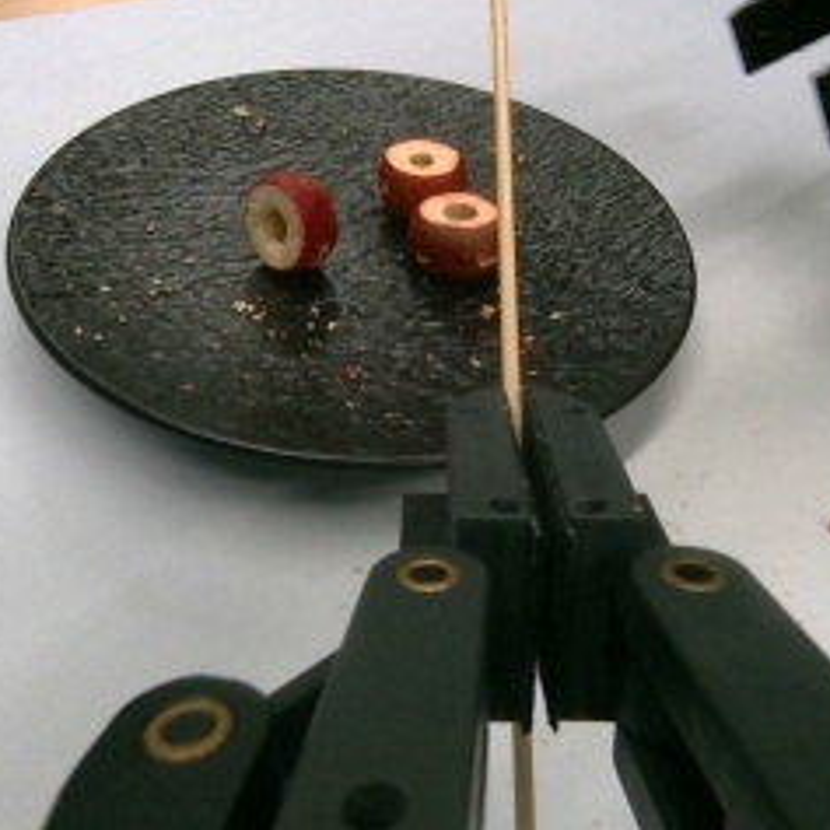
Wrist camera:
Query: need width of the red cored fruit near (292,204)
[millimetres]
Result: 27mm
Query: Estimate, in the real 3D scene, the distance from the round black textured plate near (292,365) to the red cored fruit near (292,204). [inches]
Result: 2in
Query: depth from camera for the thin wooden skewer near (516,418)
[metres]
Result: 0.11m
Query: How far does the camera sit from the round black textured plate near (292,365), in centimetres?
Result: 21cm
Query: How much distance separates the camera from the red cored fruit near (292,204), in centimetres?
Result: 22cm
